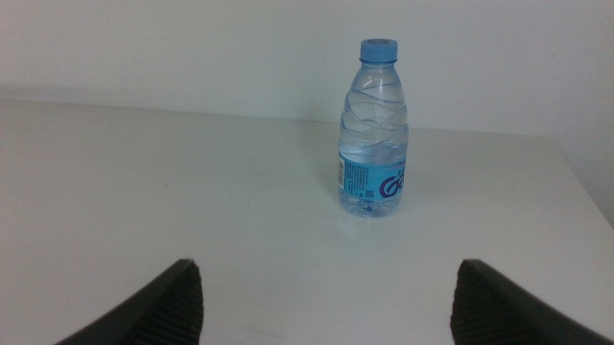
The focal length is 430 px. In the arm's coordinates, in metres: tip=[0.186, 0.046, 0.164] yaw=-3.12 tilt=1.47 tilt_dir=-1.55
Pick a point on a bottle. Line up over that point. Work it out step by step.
Bottle: pixel (374, 128)
Spot straight below the gripper: below the image
Offset right in the image ≈ 0.051 m
Offset up in the image ≈ 0.268 m
Image right, in the arm's axes = (cos(yaw), sin(yaw)) = (cos(-3.12), sin(-3.12)) = (-1.000, -0.022)
Image up, in the arm's axes = (-sin(yaw), cos(yaw)) = (0.022, -1.000)
Move = offset right × image right + offset up × image up = 0.051 × (-1.000, -0.022) + 0.268 × (0.022, -1.000) = (-0.045, -0.269) m
New position = tip + move = (0.186, 0.046) + (-0.045, -0.269) = (0.141, -0.223) m
Length of the move = √((-0.045)² + (-0.269)²) = 0.273 m
Lined up to begin with (within 0.02 m)? 0.273 ≥ 0.02, so no
